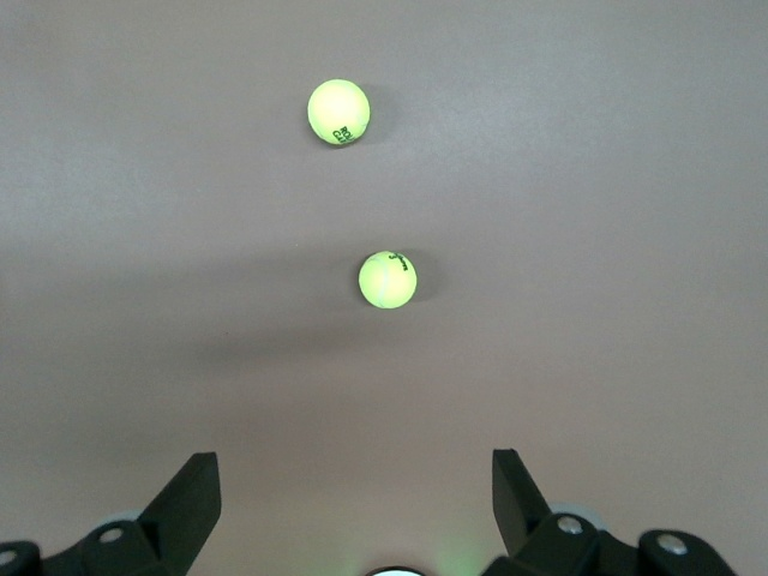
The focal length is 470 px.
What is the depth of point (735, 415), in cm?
61.0
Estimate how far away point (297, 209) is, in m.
0.565
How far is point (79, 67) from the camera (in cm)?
53.4
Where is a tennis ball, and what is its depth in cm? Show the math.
Location: (337, 108)
Endpoints: (338, 79), (338, 144)
Apparent size = 144 − 79 = 65 px
Real size ≈ 6.5 cm
Depth = focal length × real size / apparent size = 470 × 6.5 / 65 = 47.0 cm
